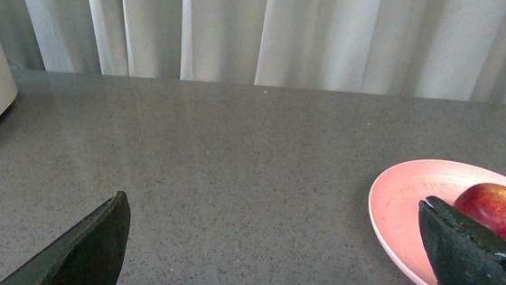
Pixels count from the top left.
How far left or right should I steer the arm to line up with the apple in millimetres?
241 to the right
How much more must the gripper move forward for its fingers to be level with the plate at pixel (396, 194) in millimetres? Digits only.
273
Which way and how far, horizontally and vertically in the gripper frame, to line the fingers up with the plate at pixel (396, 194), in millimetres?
190 to the right and 224 down
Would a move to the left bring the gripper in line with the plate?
No
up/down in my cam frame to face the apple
down
